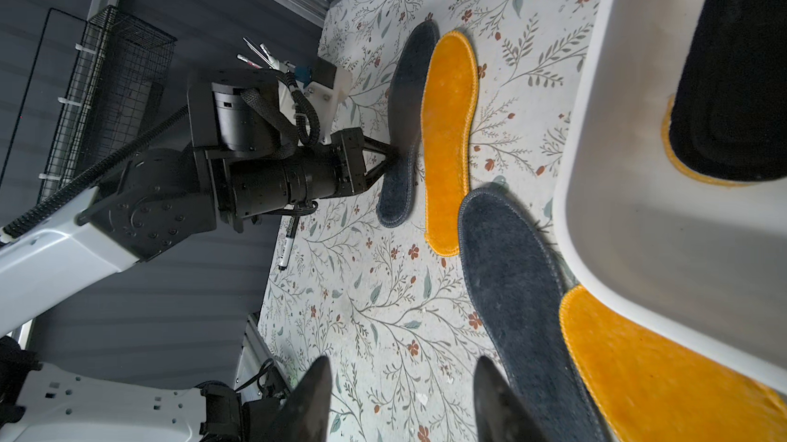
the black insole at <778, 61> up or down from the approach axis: up
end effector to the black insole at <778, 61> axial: 0.110 meters
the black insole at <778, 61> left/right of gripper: right
